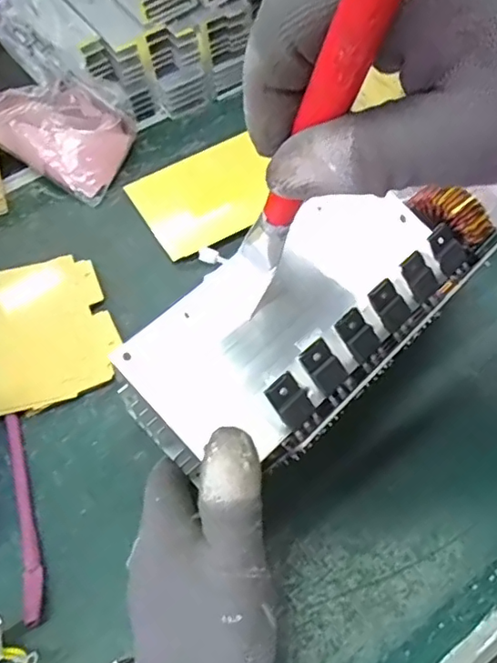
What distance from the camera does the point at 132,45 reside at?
487 millimetres

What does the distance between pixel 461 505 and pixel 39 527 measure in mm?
255

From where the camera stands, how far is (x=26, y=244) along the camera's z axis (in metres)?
0.478

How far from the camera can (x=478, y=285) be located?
412mm

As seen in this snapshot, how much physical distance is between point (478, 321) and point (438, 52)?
0.955 ft

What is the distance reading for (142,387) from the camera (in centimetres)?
24.9

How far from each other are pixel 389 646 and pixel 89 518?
18.7cm

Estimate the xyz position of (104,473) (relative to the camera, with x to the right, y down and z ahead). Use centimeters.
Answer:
(-9.1, 9.0, 36.4)

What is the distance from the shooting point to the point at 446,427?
0.363 m

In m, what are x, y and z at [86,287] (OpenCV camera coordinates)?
(-0.122, -0.034, 0.433)

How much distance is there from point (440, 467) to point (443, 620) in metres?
0.087

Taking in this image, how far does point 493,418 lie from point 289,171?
0.266 meters

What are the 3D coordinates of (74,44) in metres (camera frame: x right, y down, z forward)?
(-0.150, -0.249, 0.487)

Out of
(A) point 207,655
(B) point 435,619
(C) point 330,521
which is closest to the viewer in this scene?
(A) point 207,655

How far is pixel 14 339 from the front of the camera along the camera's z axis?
410 millimetres

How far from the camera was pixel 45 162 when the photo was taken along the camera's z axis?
1.631 feet

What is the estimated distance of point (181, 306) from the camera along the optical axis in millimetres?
264

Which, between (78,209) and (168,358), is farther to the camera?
(78,209)

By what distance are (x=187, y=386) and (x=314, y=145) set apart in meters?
0.130

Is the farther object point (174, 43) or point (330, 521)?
point (174, 43)

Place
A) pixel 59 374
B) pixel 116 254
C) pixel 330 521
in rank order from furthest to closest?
pixel 116 254, pixel 59 374, pixel 330 521

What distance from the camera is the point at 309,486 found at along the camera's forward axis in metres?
0.347
